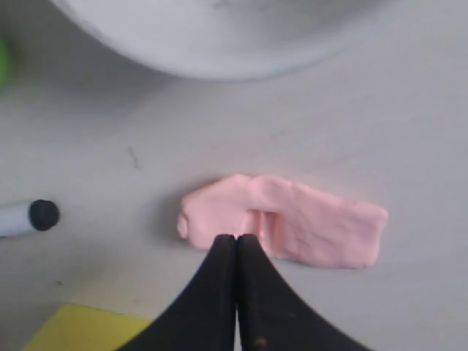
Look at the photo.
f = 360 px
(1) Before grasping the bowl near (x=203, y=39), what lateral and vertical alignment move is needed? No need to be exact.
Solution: left by 1cm / up by 7cm
